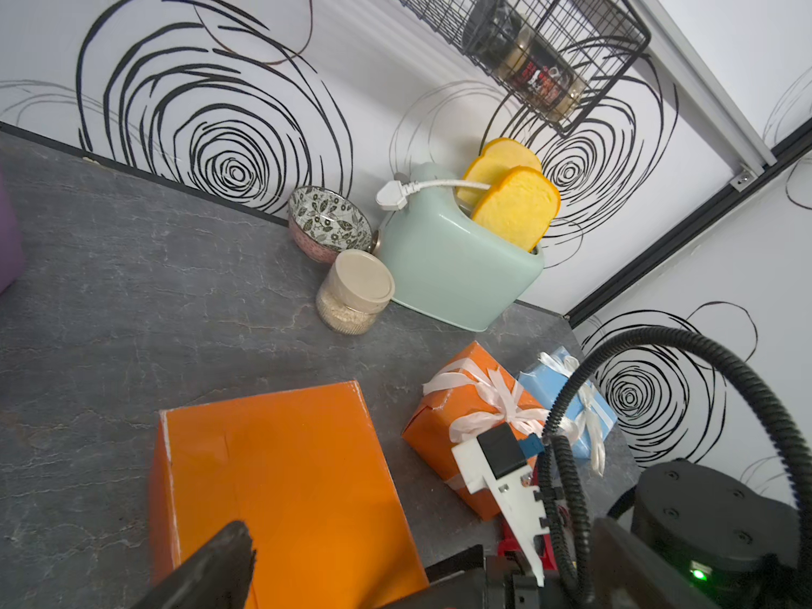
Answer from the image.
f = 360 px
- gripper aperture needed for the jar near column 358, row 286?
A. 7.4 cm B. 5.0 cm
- A
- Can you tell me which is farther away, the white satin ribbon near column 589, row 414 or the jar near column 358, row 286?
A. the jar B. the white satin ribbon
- B
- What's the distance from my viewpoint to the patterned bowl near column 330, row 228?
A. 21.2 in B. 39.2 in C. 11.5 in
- A
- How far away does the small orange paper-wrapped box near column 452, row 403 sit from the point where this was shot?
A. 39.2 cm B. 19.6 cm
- A
